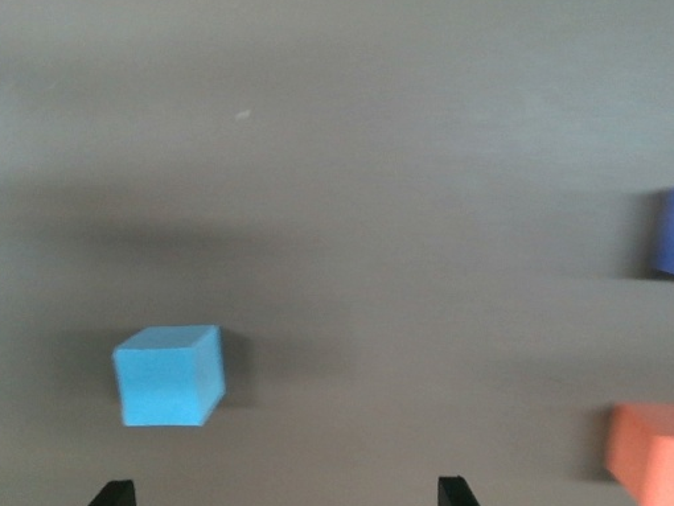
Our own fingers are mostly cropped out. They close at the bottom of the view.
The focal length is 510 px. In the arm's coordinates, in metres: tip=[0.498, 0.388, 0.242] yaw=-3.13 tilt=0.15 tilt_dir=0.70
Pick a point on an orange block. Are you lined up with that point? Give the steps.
Orange block: pixel (672, 452)
Going straight down, the gripper lands at: (342, 312)
Gap right in the picture: about 0.228 m
Gap up in the picture: about -0.082 m
Picture right, in the arm's axes = (cos(yaw), sin(yaw)) = (cos(-3.13), sin(-3.13)) = (-1.000, -0.012)
Picture up, in the arm's axes = (-sin(yaw), cos(yaw)) = (0.012, -1.000)
Move = gap right * picture right + gap up * picture up = 0.228 * (-1.000, -0.012) + (-0.082) * (0.012, -1.000) = (-0.229, 0.079) m
Goal = tip + move = (0.498, 0.388) + (-0.229, 0.079) = (0.269, 0.467) m
Distance to move = sqrt((-0.229)^2 + 0.079^2) = 0.242 m
Lined up (within 0.02 m)? 0.242 >= 0.02, so no
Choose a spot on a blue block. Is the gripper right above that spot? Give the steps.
Blue block: pixel (169, 366)
Going straight down, the gripper lands at: (342, 312)
Gap right in the picture: about -0.116 m
Gap up in the picture: about -0.026 m
Picture right, in the arm's axes = (cos(yaw), sin(yaw)) = (cos(-3.13), sin(-3.13)) = (-1.000, -0.012)
Picture up, in the arm's axes = (-sin(yaw), cos(yaw)) = (0.012, -1.000)
Move = gap right * picture right + gap up * picture up = -0.116 * (-1.000, -0.012) + (-0.026) * (0.012, -1.000) = (0.116, 0.027) m
Goal = tip + move = (0.498, 0.388) + (0.116, 0.027) = (0.614, 0.415) m
Distance to move = sqrt(0.116^2 + 0.027^2) = 0.119 m
Lined up (within 0.02 m)? 0.119 >= 0.02, so no
